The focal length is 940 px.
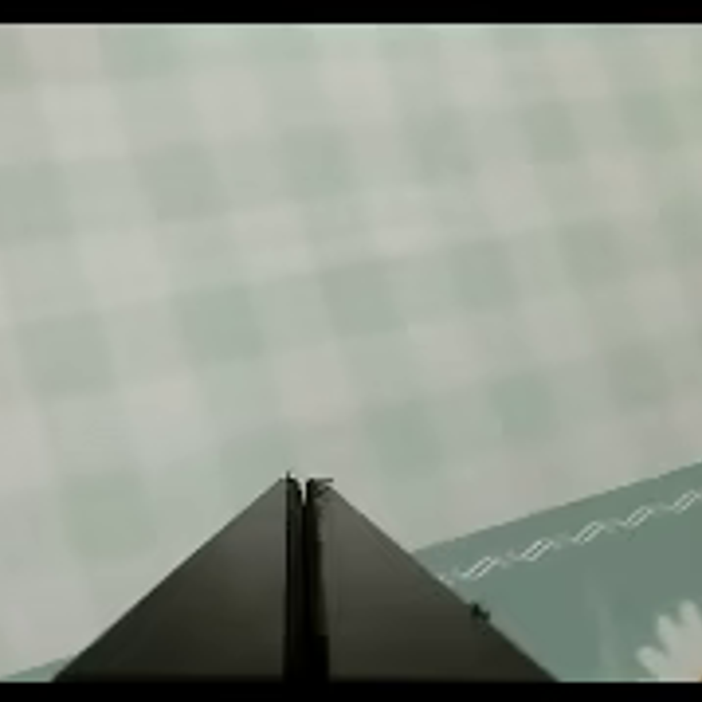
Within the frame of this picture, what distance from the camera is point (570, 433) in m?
0.535

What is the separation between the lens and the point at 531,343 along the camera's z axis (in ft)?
1.764

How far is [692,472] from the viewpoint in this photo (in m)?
0.561

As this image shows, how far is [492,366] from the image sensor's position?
1.722 ft

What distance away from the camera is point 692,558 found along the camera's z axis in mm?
546

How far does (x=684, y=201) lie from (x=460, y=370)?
20.1 centimetres

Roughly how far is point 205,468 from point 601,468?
0.752 feet

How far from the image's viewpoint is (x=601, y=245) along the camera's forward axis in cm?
57.1

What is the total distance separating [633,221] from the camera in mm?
583

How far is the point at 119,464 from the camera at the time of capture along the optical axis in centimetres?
43.7

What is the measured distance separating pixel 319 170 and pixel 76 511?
21.9 centimetres

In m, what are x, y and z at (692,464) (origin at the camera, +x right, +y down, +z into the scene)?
(0.201, 0.067, 0.563)

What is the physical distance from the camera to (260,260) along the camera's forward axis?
0.486 m

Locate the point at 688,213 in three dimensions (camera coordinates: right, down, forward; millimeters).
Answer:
(211, -86, 601)

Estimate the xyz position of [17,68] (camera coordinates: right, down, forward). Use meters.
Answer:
(-0.162, -0.138, 0.456)

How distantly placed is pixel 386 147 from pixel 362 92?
33mm

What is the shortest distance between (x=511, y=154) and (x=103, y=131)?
9.27 inches

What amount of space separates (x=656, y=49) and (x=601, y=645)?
0.373 meters
